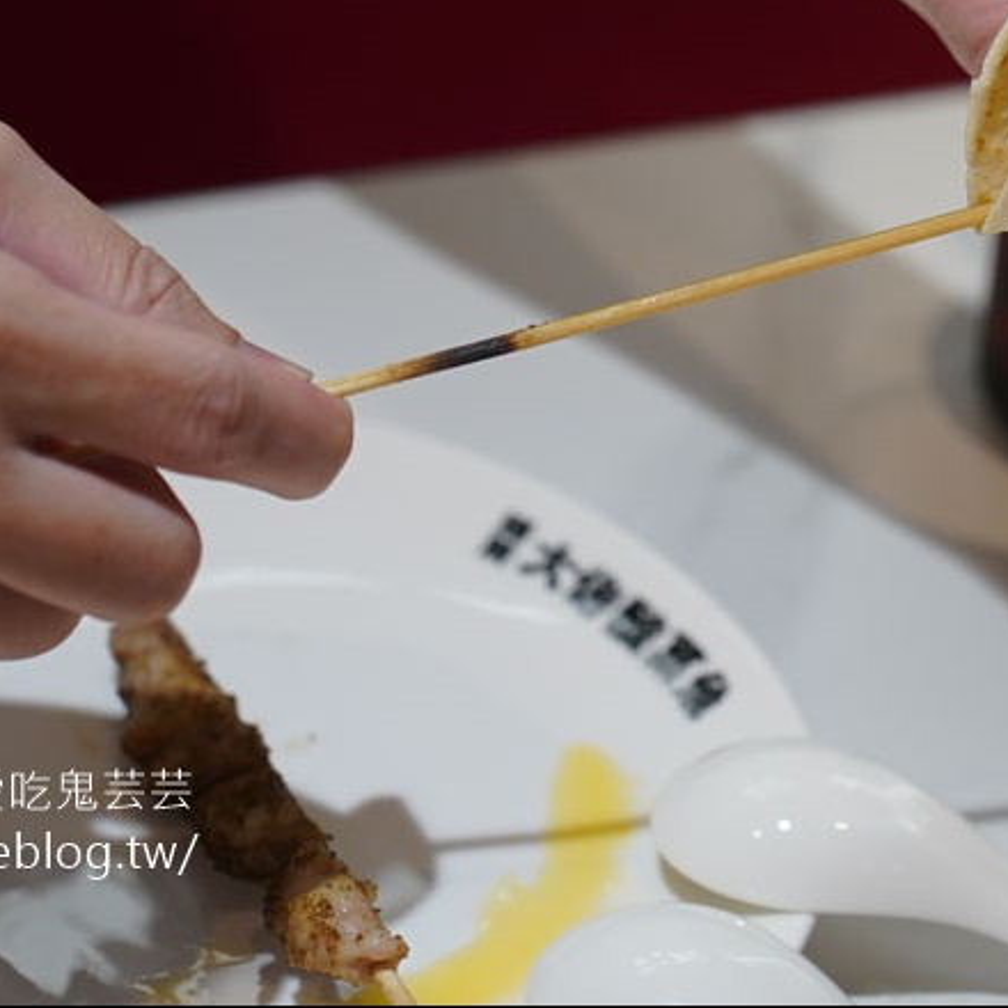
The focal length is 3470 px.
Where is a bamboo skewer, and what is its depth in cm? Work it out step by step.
Position in the image: (656, 301)
Edges: (328, 390), (986, 211)
Span in the image = sqrt((986 - 328)**2 + (390 - 211)**2) = 682 px
Actual span ~ 11.4 cm
Depth = focal length * actual span / span in the image = 3470 * 11.4 / 682 = 58.0 cm
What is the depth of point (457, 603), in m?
0.662
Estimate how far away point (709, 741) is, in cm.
63.7
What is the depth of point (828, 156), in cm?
85.7
